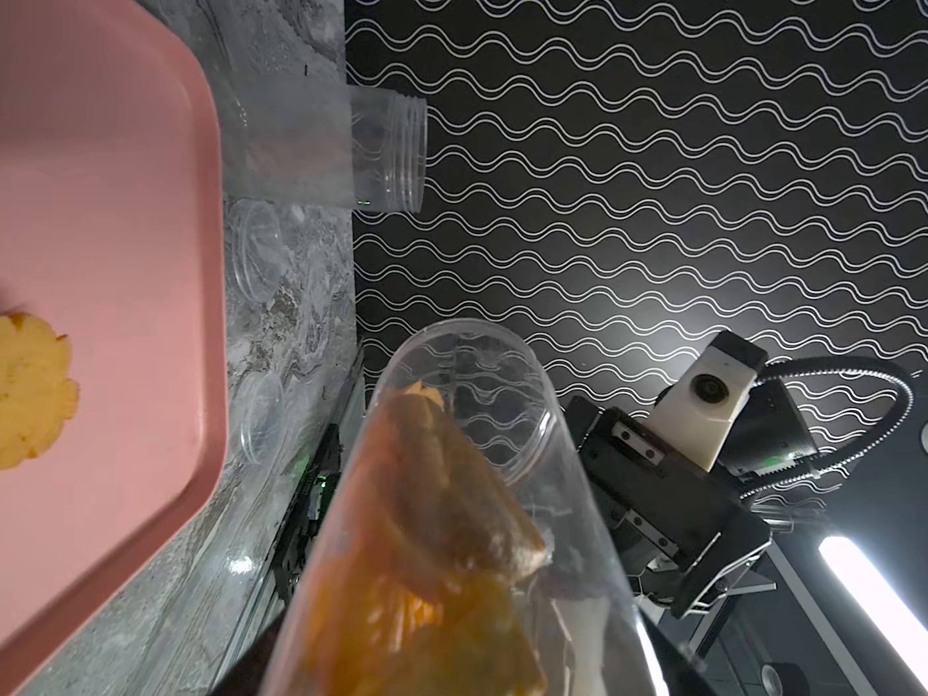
Find the gripper-frame vertical offset from the pointing axis to the pink tray at 60,215. Use cm. Round it. Number only. Use signs: + is down.
Answer: -6
From the jaws, how far left or right is the pink tray at 60,215, in cm? Round it. Number only. Use signs: + is right.
Answer: -14
Along the tool's pointing axis, how far past the tip is the pink tray at 60,215, in cm? Round it. Number only.
Answer: 10
